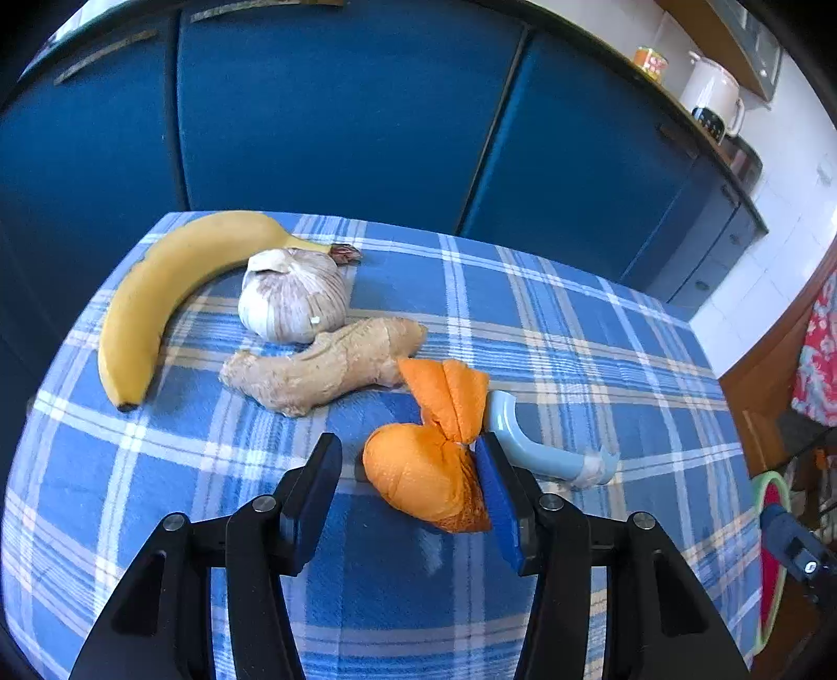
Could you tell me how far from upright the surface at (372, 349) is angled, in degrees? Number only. 63
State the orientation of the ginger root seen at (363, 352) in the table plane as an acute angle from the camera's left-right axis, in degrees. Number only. 24
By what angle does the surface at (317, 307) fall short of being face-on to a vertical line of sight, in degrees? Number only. 48
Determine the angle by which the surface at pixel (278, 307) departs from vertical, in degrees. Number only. 51
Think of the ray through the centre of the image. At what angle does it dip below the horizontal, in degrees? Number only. 50
